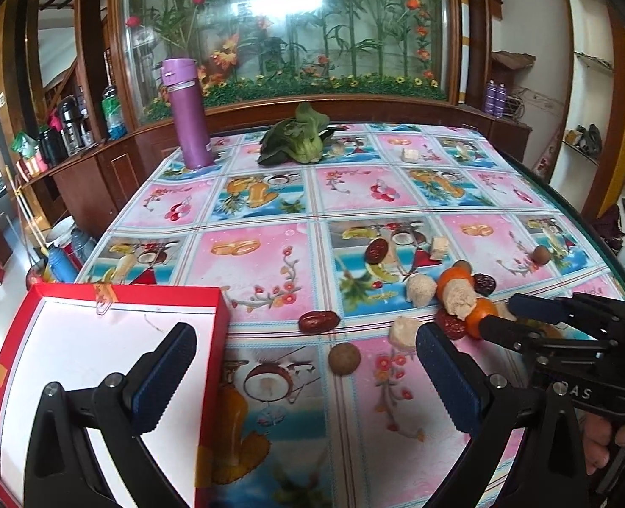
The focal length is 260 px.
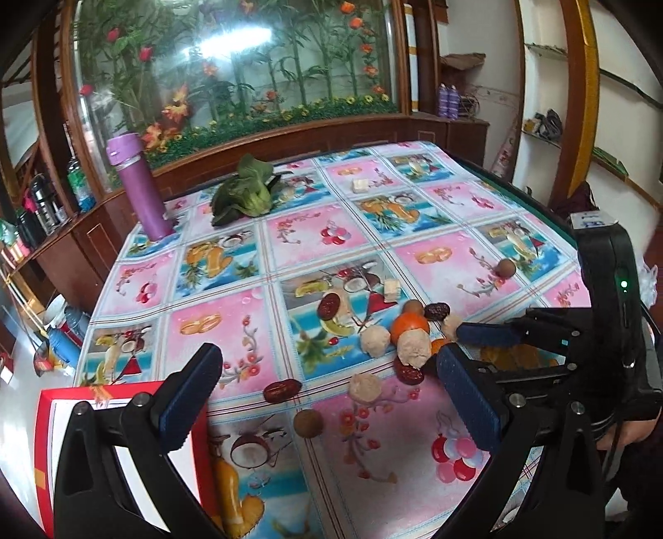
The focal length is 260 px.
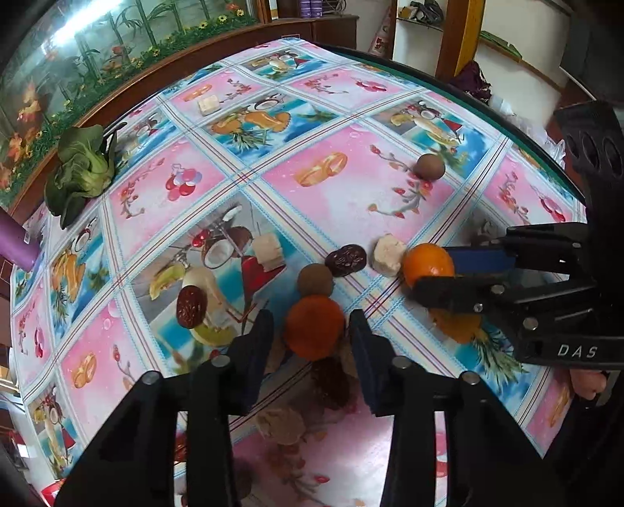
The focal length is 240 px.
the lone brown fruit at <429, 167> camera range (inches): 6.9
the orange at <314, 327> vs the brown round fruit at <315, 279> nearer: orange
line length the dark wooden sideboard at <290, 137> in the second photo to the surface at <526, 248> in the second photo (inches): 45.1
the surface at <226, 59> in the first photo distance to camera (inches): 36.8
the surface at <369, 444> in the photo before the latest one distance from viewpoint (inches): 6.2
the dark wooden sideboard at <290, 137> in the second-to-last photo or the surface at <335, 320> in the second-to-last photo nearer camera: surface at <335, 320> in the second-to-last photo
